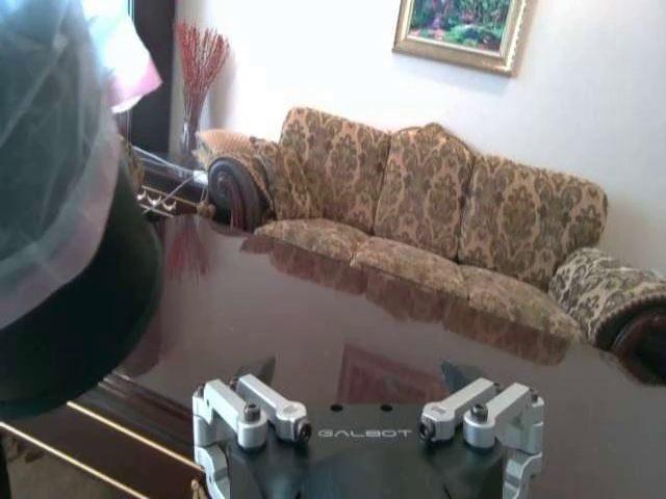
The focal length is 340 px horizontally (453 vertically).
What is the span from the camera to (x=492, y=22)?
2.24m

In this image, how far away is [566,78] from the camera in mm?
2179

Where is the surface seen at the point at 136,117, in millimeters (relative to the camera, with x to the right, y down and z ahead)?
(-1514, -782, 2565)

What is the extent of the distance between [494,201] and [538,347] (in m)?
1.17

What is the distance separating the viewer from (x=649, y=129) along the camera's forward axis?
209.9cm

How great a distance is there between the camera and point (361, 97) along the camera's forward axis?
8.263ft

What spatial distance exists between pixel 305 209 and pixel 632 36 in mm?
2155

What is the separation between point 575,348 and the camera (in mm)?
1108

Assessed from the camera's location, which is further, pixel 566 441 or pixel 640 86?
pixel 640 86

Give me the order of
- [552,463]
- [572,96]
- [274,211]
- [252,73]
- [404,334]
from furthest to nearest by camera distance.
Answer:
[252,73], [572,96], [274,211], [404,334], [552,463]

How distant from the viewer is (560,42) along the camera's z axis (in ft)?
7.10

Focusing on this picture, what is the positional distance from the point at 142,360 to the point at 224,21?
2.70 meters

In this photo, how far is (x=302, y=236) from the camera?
177.9 cm

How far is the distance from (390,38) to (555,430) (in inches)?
89.07

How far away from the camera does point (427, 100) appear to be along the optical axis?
94.81 inches

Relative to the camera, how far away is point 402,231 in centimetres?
218.9

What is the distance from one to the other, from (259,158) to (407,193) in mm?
943

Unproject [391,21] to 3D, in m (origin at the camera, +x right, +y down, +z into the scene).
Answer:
(0.400, -1.249, 2.405)

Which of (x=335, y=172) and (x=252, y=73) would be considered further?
(x=252, y=73)

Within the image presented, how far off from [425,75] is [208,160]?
1.57 metres

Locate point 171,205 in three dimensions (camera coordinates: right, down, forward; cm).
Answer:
(-101.3, -22.9, 208.0)

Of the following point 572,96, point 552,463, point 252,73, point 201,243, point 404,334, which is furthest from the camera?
point 252,73

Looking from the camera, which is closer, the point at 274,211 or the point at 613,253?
the point at 274,211
